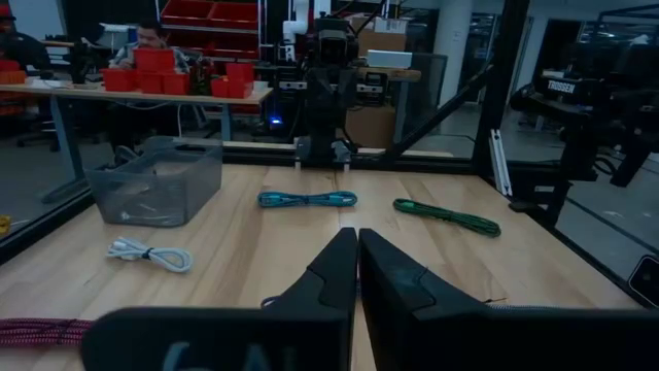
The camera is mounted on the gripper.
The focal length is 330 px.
claw tip to the translucent grey bin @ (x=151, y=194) distance:
43.1 centimetres
